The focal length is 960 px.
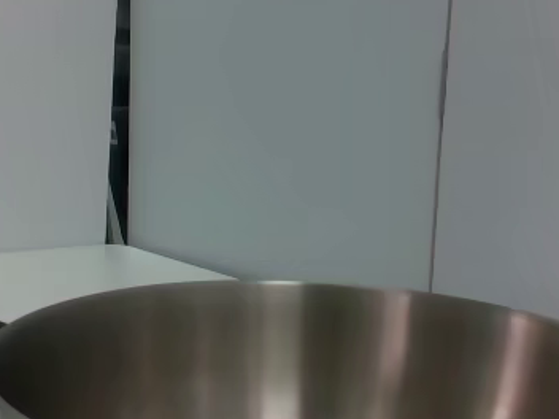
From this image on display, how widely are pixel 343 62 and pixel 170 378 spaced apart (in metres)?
0.392

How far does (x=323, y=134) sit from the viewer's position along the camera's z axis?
744 millimetres

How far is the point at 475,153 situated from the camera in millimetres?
646

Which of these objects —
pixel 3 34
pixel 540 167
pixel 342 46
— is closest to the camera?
pixel 540 167

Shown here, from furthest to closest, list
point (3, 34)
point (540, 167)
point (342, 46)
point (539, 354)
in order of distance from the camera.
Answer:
point (3, 34), point (342, 46), point (540, 167), point (539, 354)

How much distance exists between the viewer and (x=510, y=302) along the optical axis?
0.642 meters

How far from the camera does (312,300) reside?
403mm

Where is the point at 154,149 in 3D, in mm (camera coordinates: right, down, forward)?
(-119, -57, 914)

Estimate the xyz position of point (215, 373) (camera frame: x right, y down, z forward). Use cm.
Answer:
(-2.6, 6.7, 39.0)

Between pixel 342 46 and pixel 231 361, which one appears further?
pixel 342 46

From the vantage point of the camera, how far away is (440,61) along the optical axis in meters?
0.656

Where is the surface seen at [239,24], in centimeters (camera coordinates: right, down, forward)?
(-3.4, -15.5, 80.1)

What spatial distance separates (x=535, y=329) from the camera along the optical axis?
36.9cm

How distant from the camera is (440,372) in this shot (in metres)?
0.385

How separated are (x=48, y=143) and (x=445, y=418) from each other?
0.621 metres

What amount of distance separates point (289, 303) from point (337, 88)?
0.353 metres

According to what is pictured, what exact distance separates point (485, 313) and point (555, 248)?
9.80 inches

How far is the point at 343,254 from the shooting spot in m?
0.741

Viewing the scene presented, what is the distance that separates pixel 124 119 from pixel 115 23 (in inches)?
3.80

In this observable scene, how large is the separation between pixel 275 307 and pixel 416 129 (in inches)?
12.19

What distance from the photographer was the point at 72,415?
1.123 ft

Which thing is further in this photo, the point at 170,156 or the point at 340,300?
the point at 170,156

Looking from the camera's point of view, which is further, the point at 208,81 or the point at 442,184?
the point at 208,81
